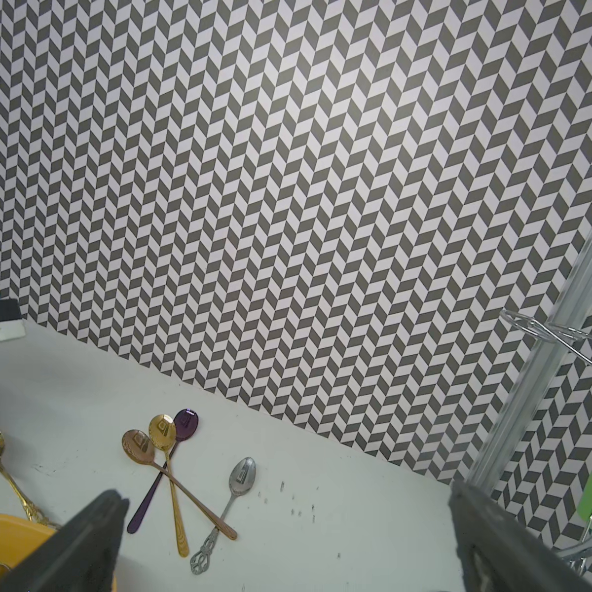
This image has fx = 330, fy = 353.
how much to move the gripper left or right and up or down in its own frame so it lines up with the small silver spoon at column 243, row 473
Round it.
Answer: 3 centimetres to the left; 34 centimetres down
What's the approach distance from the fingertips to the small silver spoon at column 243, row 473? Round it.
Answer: 28 centimetres
